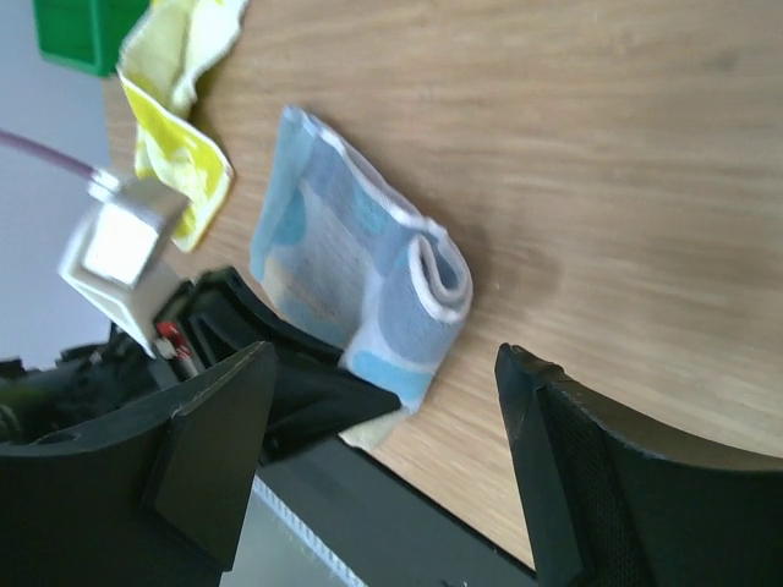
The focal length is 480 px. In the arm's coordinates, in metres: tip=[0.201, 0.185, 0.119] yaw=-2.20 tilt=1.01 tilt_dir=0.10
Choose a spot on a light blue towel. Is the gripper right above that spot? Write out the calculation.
Light blue towel: at (365, 274)
Where the gripper would land: (551, 302)
Offset right in the image ≈ -0.109 m
Offset up in the image ≈ 0.002 m
Image right, in the arm's axes = (cos(yaw), sin(yaw)) = (cos(-2.20), sin(-2.20)) = (-0.589, -0.808)
Image up, in the arm's axes = (-sin(yaw), cos(yaw)) = (0.808, -0.589)
Move = offset right * image right + offset up * image up = -0.109 * (-0.589, -0.808) + 0.002 * (0.808, -0.589) = (0.066, 0.087) m
Target = tip + move = (0.201, 0.185) + (0.066, 0.087) = (0.267, 0.272) m
Length of the move = sqrt(0.066^2 + 0.087^2) = 0.109 m
Lined up (within 0.02 m)? 0.109 >= 0.02, so no
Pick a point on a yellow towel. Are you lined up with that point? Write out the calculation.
Yellow towel: at (180, 37)
Where the gripper would land: (551, 302)
Offset right in the image ≈ -0.356 m
Offset up in the image ≈ 0.186 m
Image right, in the arm's axes = (cos(yaw), sin(yaw)) = (cos(-2.20), sin(-2.20)) = (-0.589, -0.808)
Image up, in the arm's axes = (-sin(yaw), cos(yaw)) = (0.808, -0.589)
Move = offset right * image right + offset up * image up = -0.356 * (-0.589, -0.808) + 0.186 * (0.808, -0.589) = (0.360, 0.178) m
Target = tip + move = (0.201, 0.185) + (0.360, 0.178) = (0.561, 0.363) m
Length of the move = sqrt(0.360^2 + 0.178^2) = 0.402 m
Lined up (within 0.02 m)? 0.402 >= 0.02, so no
